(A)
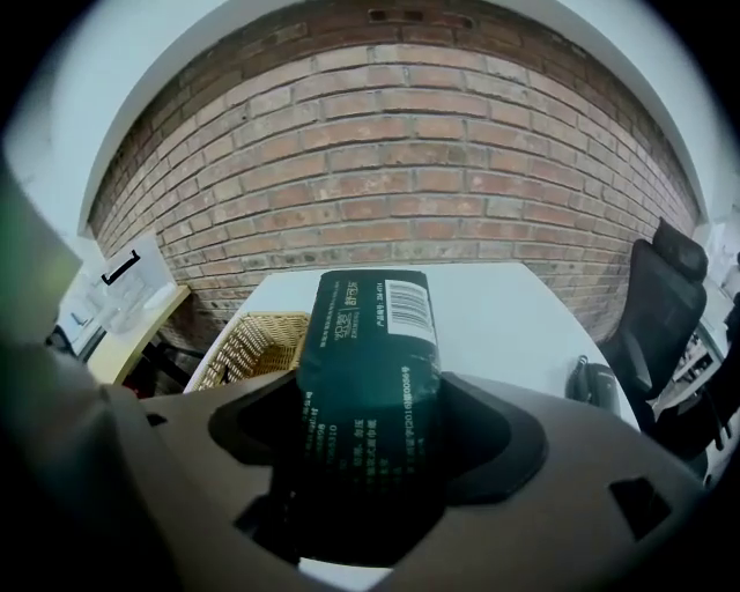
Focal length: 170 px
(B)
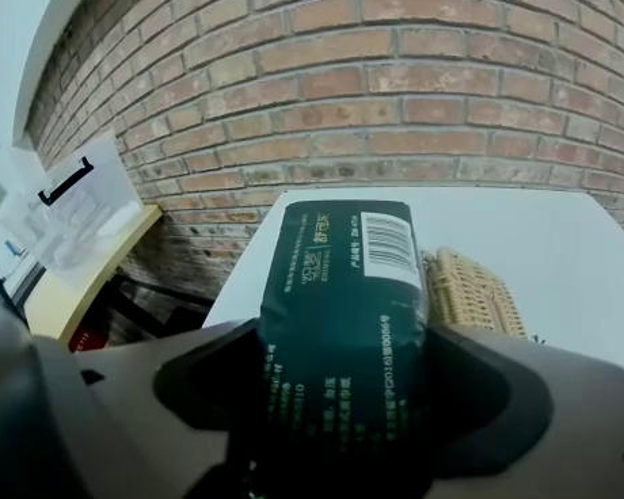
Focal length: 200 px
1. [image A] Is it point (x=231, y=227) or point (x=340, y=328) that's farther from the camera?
Measured from the camera, the farther of point (x=231, y=227) and point (x=340, y=328) is point (x=231, y=227).
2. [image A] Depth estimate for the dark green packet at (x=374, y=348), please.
The dark green packet at (x=374, y=348) is at a depth of 0.098 meters.
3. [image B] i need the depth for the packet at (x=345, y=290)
The distance between the lens and the packet at (x=345, y=290) is 0.099 meters.
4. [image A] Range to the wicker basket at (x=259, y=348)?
From where the picture was taken, the wicker basket at (x=259, y=348) is about 0.259 meters away.
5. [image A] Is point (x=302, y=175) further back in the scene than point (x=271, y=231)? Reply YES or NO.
NO
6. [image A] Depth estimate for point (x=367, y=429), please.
Point (x=367, y=429) has a depth from the camera of 0.074 meters.
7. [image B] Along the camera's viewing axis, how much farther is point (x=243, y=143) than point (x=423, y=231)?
How much farther point (x=243, y=143) is than point (x=423, y=231) from the camera: 0.118 meters.
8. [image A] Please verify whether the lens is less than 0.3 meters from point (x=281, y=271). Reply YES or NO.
NO
